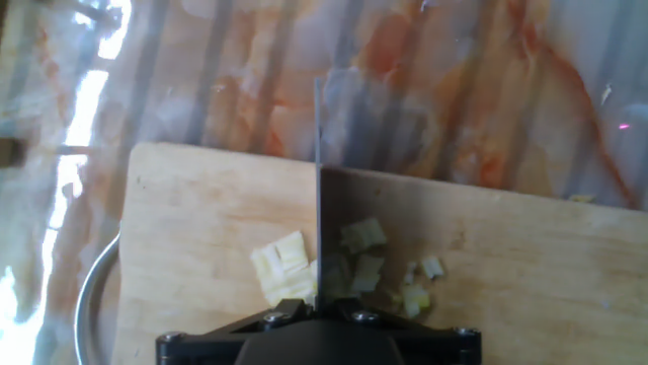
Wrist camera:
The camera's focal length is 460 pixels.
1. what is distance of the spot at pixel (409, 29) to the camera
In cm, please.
28.4
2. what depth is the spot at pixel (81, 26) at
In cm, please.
29.2
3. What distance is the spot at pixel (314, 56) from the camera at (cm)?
28.7
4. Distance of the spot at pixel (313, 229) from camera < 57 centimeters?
yep
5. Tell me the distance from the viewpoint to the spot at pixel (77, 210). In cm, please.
29.8
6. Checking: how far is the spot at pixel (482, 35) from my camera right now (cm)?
28.2
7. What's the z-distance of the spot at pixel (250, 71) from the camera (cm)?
28.9
